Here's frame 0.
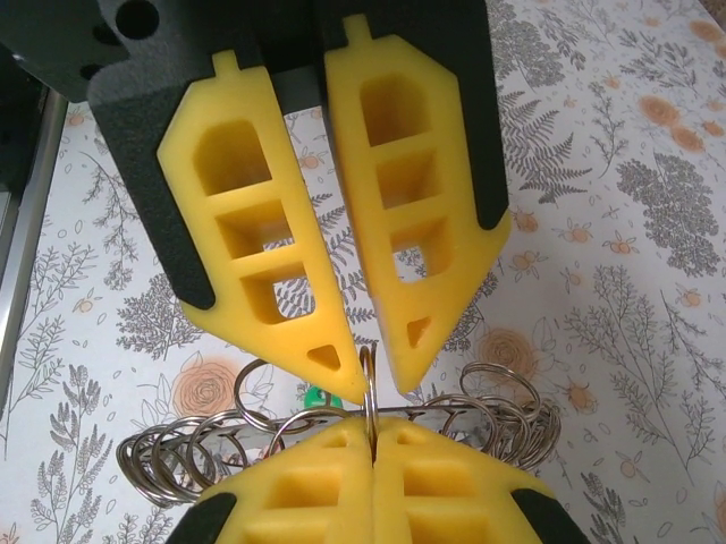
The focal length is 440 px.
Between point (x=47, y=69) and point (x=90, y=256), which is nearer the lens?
point (x=47, y=69)
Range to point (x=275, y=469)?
70 millimeters
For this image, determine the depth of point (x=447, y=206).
82 millimeters
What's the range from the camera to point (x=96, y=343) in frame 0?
275 millimeters
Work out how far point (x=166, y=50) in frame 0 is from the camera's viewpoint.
68 millimeters
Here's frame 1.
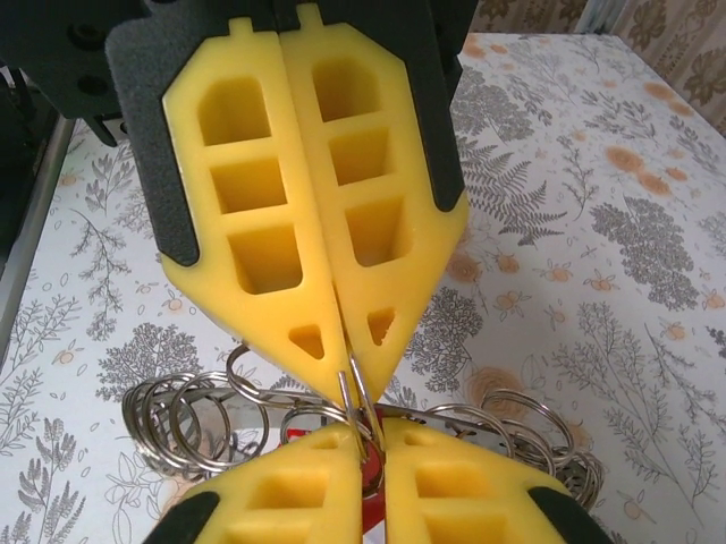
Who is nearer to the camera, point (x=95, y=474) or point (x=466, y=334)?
point (x=95, y=474)
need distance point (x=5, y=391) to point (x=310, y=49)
305 millimeters
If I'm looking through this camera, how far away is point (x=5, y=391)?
264 millimeters
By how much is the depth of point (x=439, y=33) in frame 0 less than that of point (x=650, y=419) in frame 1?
223 millimeters
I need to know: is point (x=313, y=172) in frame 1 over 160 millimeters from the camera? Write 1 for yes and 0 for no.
0
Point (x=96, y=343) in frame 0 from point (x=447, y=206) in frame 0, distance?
273 millimeters
